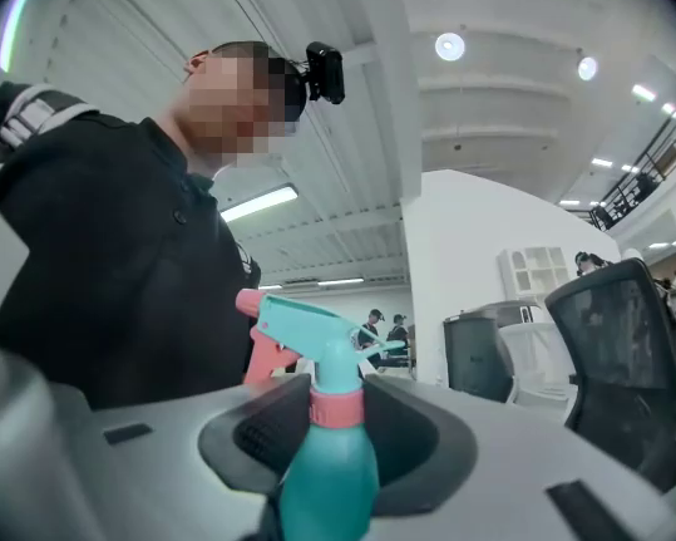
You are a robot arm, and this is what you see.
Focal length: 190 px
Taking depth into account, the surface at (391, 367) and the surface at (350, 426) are 246.2 centimetres apart.
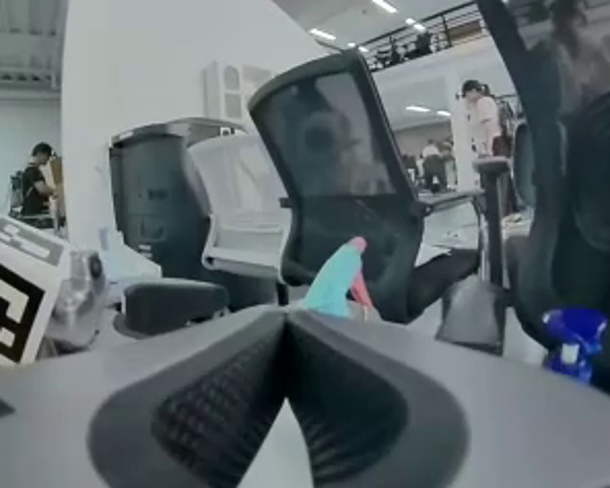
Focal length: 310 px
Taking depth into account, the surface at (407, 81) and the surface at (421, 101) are 48.3 centimetres apart.
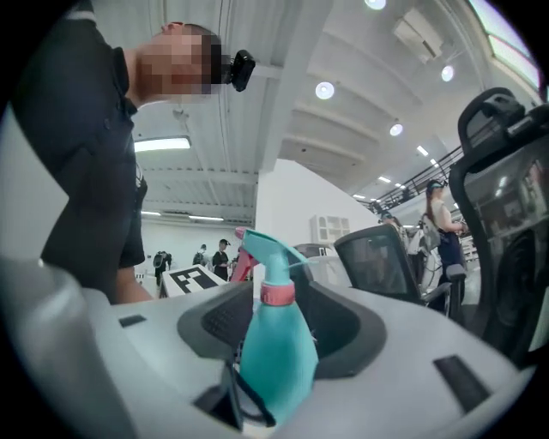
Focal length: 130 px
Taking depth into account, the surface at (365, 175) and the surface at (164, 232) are 888.9 centimetres apart.
